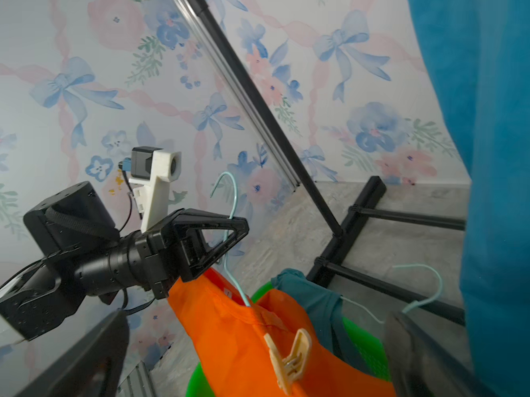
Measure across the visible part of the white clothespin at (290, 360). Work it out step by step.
Physical size ≈ 3.1 cm
Edge pixels: (273, 365), (308, 355)
Apparent size = √((308 − 273)² + (365 − 355)²) = 36 px
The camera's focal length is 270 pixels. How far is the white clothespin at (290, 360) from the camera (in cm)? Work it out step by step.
Depth = focal length × physical size / apparent size = 270 × 3.1 / 36 = 23.2 cm
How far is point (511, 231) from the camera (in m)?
0.160
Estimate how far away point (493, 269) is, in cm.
19.9
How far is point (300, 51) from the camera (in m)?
0.672
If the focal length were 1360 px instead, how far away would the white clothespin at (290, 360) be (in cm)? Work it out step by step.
Depth = focal length × physical size / apparent size = 1360 × 3.1 / 36 = 117.1 cm
